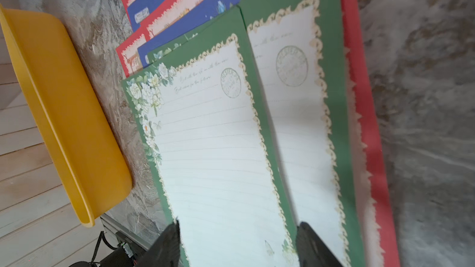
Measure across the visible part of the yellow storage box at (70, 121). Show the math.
True size ~ 30.0 cm
Opposite edges: (22, 10), (109, 208)
Size in pixels = sqrt((109 - 22)**2 + (208 - 10)**2) = 216 px
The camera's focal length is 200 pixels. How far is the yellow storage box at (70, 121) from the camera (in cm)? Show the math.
Distance = focal length * true size / size in pixels = 200 * 30.0 / 216 = 27.8 cm
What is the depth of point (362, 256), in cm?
11.3
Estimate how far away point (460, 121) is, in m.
0.074
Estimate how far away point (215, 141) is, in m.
0.165
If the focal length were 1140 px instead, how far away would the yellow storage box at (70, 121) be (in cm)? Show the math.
Distance = focal length * true size / size in pixels = 1140 * 30.0 / 216 = 158.3 cm
